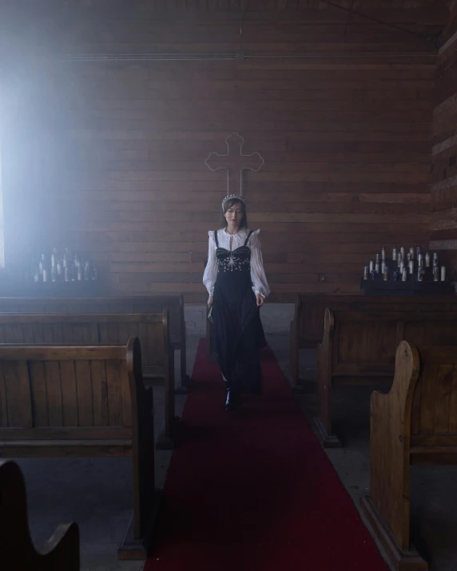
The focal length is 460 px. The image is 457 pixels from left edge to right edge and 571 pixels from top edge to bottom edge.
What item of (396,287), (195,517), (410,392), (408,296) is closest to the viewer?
(410,392)

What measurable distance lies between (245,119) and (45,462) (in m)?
5.50

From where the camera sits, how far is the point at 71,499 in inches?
94.0

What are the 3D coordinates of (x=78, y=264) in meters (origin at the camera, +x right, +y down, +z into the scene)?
(-2.16, -0.30, 6.61)

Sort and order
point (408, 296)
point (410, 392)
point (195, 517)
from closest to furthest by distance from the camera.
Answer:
1. point (410, 392)
2. point (195, 517)
3. point (408, 296)

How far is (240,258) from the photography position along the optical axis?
358 cm

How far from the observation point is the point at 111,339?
125 inches

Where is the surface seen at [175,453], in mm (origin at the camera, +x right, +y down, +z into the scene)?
(-333, 1053, 2881)

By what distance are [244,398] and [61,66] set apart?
5635 millimetres

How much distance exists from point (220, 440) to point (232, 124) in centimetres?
507

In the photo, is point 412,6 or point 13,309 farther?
point 412,6

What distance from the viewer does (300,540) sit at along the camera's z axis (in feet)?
6.53

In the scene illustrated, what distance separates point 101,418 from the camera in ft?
6.52

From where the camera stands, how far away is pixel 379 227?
6.90 metres

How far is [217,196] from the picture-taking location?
6.89 m

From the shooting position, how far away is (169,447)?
2.94 m

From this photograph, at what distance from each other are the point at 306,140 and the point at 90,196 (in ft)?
10.9

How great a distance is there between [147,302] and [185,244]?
2971 mm

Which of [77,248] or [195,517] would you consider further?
[77,248]

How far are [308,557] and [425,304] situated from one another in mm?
2679

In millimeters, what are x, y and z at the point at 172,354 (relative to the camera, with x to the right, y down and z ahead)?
(-391, 477, 3186)

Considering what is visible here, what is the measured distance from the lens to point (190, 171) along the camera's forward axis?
686cm
